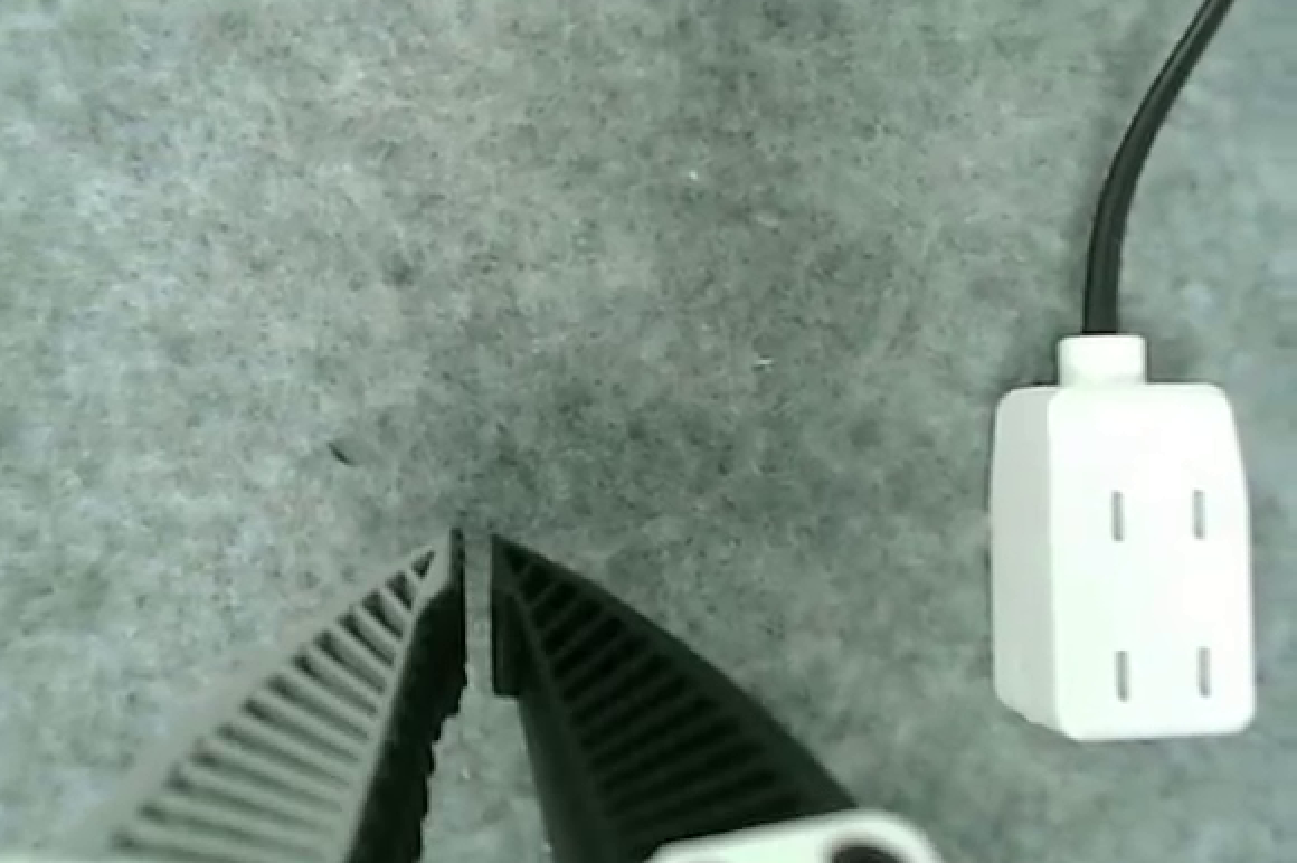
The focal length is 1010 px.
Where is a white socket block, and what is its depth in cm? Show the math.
Pixel: (1114, 560)
Edges: (1114, 339), (1126, 739)
Apparent size = √((1126 - 1114)² + (739 - 339)²) = 400 px
Real size ≈ 5.6 cm
Distance from the camera = focal length · real size / apparent size = 1010 · 5.6 / 400 = 14.1 cm
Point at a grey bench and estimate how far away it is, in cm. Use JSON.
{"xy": [267, 133], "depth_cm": 14.4}
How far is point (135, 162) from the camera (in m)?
0.14
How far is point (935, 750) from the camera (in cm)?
15.6
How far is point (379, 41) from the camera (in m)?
0.15
